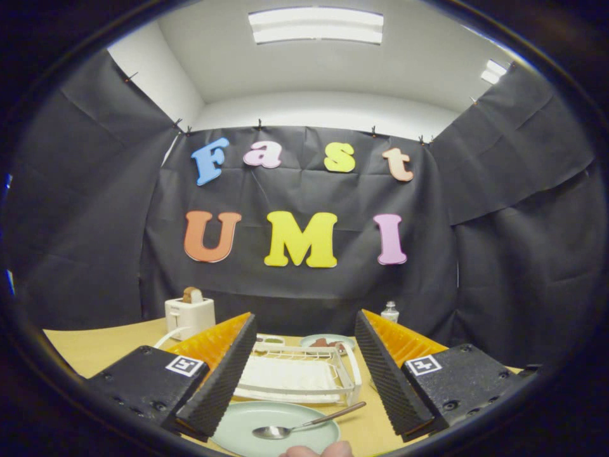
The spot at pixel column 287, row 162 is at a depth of 1.143 meters.
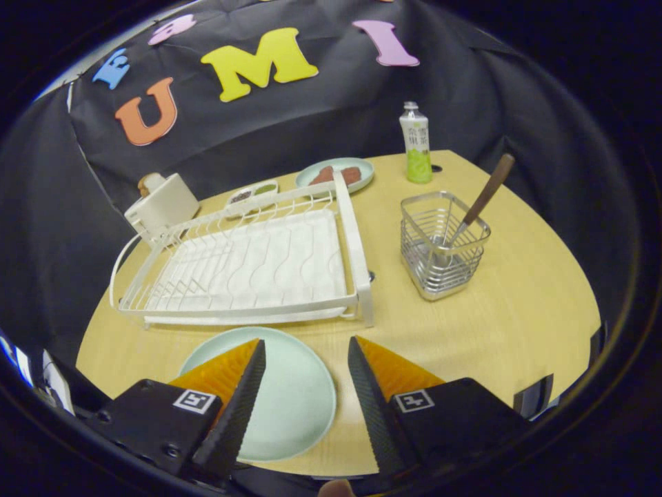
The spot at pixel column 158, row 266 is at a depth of 0.428 meters.
